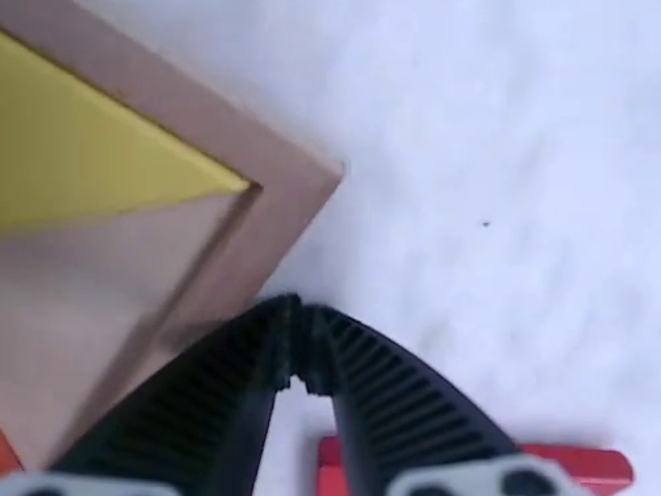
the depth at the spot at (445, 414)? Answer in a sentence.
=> The camera sees the spot at (445, 414) at a depth of 94 millimetres.
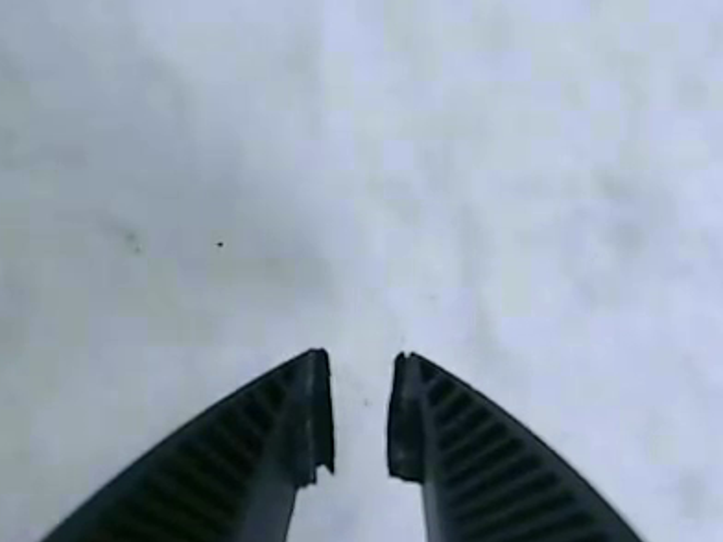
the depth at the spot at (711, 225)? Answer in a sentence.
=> The camera sees the spot at (711, 225) at a depth of 141 millimetres.
